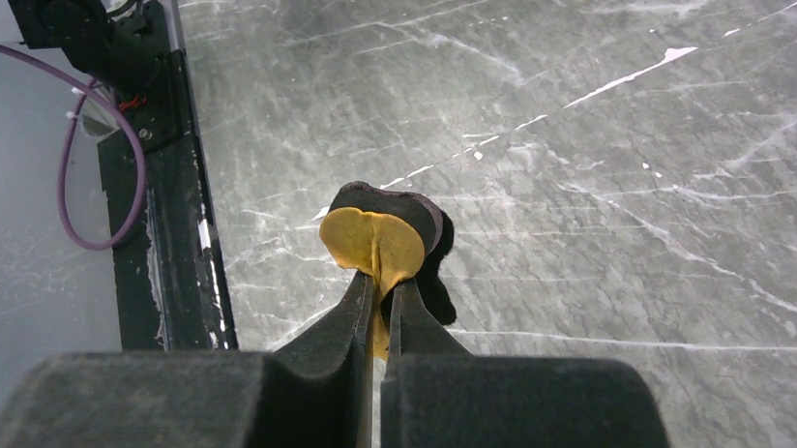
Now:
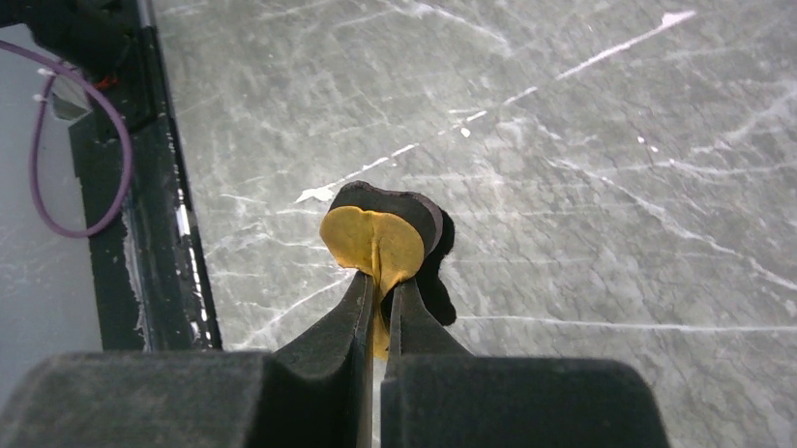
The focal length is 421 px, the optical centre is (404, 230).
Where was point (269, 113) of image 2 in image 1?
[290, 134]
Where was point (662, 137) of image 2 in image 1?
[665, 164]
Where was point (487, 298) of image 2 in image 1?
[497, 314]
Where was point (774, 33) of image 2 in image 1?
[770, 69]
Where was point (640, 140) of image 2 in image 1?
[645, 166]
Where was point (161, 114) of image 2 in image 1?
[186, 133]
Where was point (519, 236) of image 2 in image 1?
[529, 255]
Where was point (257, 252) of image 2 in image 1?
[276, 265]
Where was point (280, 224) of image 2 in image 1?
[298, 240]
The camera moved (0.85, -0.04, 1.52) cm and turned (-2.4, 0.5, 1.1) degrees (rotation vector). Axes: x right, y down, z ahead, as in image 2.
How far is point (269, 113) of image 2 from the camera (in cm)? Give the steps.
In image 1: (290, 134)
Lens distortion: small
With the camera's turn undone = (290, 134) rotated by (2.4, -0.5, -1.1) degrees = (283, 117)
Parallax in x = 283 − 269 = 14 px
Pixels from centre = 283 − 404 = -121 px
Depth = (focal length × move right − pixels from centre × move ahead) ÷ parallax = (421 × 0.85 − (-121) × 1.52) ÷ 14 = (357.85 − (-183.92)) ÷ 14 = 541.77 ÷ 14 = 38.7 cm
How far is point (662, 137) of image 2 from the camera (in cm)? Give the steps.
In image 1: (665, 164)
Lens distortion: small
With the camera's turn undone = (665, 164) rotated by (2.4, -0.5, -1.1) degrees = (660, 141)
Parallax in y = 141 − 137 = 4 px, too small to triangulate
Depth by eye ≈ 28.1 cm
